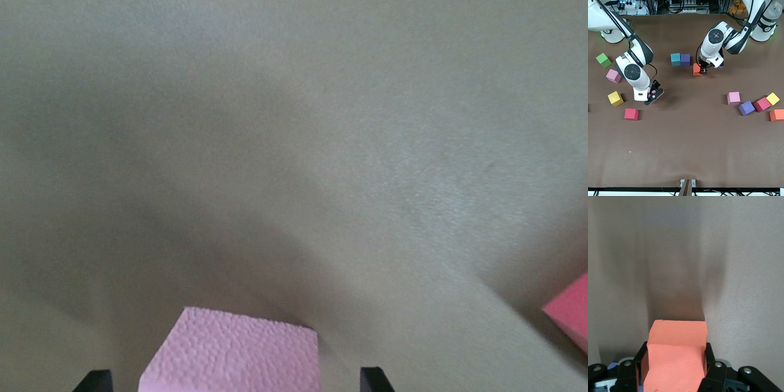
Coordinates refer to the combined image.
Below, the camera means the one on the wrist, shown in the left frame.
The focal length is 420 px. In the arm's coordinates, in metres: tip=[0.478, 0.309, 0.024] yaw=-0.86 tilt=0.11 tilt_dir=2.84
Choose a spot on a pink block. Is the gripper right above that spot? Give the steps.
Pink block: at (242, 376)
Where the gripper would land: (237, 373)
Offset right in the picture ≈ 0.005 m
Offset up in the picture ≈ 0.012 m
Picture right, in the arm's axes = (cos(yaw), sin(yaw)) = (cos(-0.86), sin(-0.86)) = (0.652, -0.758)
Picture up, in the arm's axes = (-sin(yaw), cos(yaw)) = (0.758, 0.652)
Move = offset right × picture right + offset up × picture up = 0.005 × (0.652, -0.758) + 0.012 × (0.758, 0.652) = (0.012, 0.004) m
New position = tip + move = (0.478, 0.309) + (0.012, 0.004) = (0.490, 0.313) m
Length of the move = √(0.012² + 0.004²) = 0.013 m
Lined up (within 0.02 m)? 0.013 < 0.02, so yes
